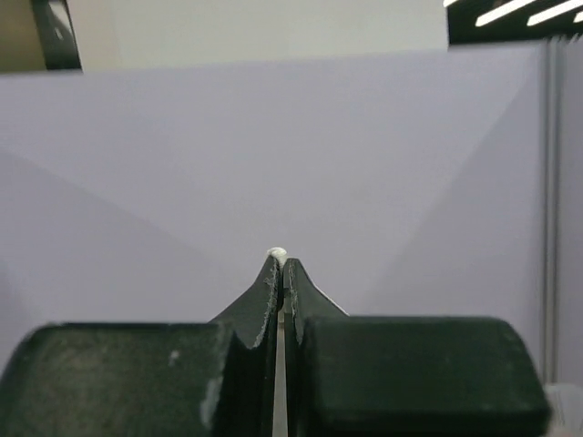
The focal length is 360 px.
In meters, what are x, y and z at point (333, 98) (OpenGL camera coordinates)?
(0.083, 0.245, -0.718)

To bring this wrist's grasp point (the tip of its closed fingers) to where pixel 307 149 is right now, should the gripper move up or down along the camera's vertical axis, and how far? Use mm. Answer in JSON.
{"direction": "up", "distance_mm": 159}

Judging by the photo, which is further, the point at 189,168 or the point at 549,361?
the point at 549,361

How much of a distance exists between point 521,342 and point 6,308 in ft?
2.735

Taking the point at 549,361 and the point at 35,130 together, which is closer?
the point at 35,130

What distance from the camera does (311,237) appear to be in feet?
2.401

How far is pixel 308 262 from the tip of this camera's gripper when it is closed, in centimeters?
59.2

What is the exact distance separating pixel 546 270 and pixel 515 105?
0.426 metres

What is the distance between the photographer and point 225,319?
86 mm

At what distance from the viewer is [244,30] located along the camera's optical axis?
75.0 centimetres

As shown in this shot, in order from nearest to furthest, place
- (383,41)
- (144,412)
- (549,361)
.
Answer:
(144,412) < (383,41) < (549,361)

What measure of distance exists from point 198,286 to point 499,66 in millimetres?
801

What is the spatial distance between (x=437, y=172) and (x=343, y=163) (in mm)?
218

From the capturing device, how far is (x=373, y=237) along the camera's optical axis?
2.500 ft

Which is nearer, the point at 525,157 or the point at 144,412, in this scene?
the point at 144,412

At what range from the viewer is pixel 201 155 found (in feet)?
2.231

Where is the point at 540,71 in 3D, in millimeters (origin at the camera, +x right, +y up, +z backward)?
(565, 339, -804)

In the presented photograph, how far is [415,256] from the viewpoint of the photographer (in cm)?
79.3

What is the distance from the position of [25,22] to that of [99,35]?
125 millimetres

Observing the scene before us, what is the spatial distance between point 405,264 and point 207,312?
1.429ft

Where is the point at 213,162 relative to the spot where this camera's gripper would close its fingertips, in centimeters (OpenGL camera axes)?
(-14.7, 12.9, -53.5)

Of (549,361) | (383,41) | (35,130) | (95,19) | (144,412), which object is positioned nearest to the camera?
(144,412)

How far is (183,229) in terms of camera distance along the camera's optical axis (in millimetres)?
686

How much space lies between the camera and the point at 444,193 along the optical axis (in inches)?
31.05

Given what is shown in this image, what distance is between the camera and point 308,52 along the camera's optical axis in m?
0.788

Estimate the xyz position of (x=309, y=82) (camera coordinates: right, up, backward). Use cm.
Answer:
(3.3, 27.4, -70.7)

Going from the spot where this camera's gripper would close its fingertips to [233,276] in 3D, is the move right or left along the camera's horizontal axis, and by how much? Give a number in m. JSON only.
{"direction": "left", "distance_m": 0.113}
